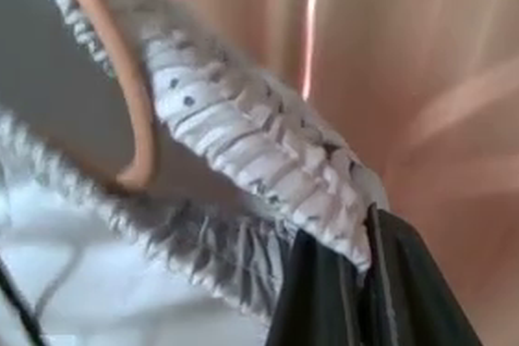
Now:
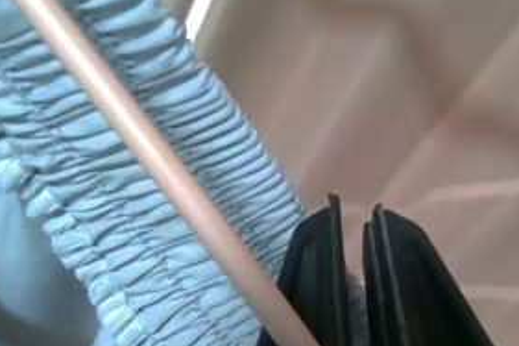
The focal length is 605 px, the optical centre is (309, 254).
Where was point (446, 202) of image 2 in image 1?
out of view
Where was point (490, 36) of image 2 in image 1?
out of view
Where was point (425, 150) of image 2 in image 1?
out of view
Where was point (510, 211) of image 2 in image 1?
out of view
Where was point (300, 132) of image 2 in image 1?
out of view
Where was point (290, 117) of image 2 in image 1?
out of view
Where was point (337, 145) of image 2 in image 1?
out of view
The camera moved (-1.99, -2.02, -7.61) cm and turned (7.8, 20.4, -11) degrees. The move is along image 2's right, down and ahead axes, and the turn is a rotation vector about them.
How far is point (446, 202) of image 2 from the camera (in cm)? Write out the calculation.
In image 1: out of view, so can't triangulate
Depth by eye ≈ 67.3 cm
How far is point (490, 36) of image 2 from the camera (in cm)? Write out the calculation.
In image 1: out of view, so can't triangulate
Depth by eye ≈ 54.9 cm
